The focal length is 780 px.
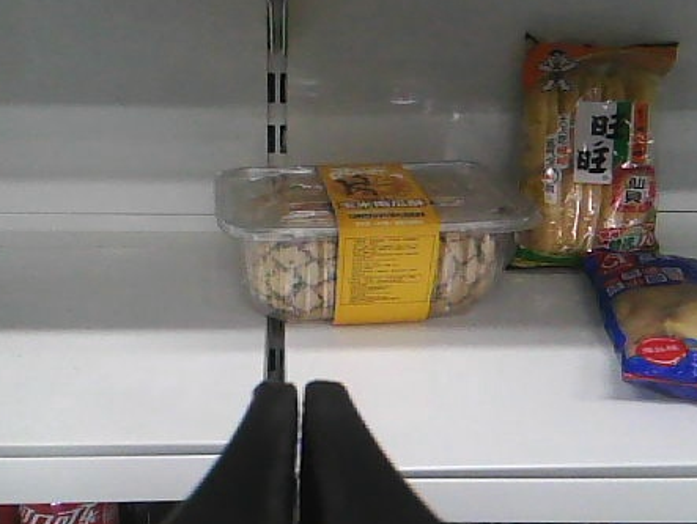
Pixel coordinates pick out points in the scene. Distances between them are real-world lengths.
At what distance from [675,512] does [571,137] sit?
334 millimetres

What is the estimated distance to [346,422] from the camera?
102 mm

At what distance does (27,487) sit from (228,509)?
42.5 centimetres

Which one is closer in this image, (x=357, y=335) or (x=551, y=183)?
(x=357, y=335)

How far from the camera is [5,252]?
0.712 metres

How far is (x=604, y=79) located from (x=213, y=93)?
1.146 feet

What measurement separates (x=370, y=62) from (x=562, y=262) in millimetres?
251

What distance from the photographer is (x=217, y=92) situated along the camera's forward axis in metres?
0.721

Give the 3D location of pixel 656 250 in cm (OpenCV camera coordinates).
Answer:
(26.9, -1.0, 70.1)

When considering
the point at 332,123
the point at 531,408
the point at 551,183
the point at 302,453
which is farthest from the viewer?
the point at 332,123

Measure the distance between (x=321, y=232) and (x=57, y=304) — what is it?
0.775ft

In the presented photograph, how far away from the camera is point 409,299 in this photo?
58.6 cm

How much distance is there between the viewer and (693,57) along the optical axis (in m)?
0.735

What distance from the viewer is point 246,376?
1.740ft

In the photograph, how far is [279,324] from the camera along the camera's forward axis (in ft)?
1.991

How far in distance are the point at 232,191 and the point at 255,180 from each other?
0.091ft

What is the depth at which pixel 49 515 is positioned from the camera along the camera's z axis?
0.604 meters

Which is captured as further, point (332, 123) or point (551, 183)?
point (332, 123)

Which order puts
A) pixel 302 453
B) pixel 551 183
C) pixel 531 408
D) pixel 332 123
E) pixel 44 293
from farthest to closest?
pixel 332 123
pixel 551 183
pixel 44 293
pixel 531 408
pixel 302 453

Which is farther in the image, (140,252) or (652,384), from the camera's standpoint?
(140,252)

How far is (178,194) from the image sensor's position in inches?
29.97

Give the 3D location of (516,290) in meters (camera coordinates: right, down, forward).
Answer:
(0.141, 0.024, 0.663)

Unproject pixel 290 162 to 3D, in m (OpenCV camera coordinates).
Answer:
(-0.057, -0.097, 0.755)
